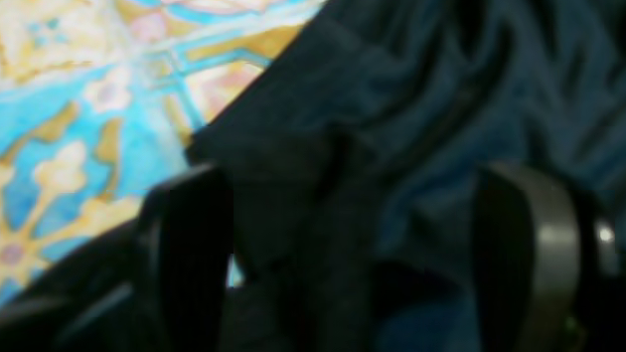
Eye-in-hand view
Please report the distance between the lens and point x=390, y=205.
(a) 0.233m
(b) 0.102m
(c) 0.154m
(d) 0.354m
c
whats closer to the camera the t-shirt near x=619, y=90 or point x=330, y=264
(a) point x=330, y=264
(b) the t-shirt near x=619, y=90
a
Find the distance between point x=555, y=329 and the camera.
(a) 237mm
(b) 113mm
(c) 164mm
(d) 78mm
d
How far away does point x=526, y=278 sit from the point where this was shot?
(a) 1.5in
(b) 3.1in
b
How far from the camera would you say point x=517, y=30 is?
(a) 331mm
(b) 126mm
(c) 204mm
c
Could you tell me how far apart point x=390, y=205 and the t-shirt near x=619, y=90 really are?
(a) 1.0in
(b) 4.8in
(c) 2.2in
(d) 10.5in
b
